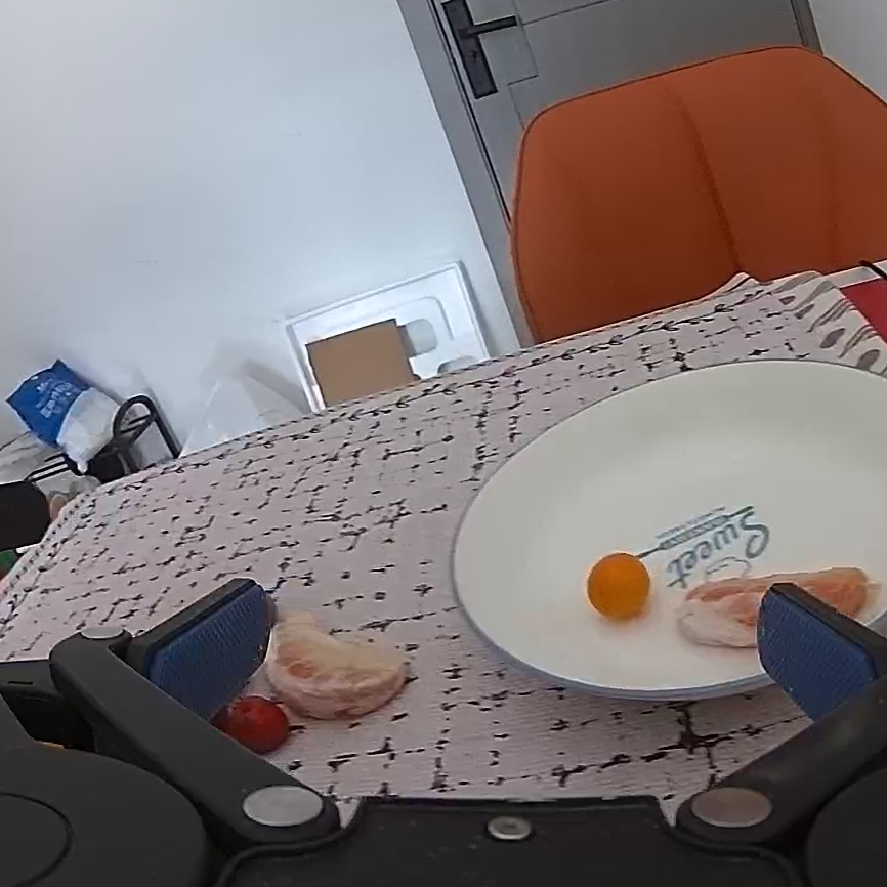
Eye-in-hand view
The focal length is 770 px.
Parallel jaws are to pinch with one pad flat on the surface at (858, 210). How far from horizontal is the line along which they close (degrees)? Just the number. 23
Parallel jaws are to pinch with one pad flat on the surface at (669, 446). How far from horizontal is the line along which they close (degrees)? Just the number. 54
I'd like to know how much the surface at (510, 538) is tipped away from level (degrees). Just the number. 44
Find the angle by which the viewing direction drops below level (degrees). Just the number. 25
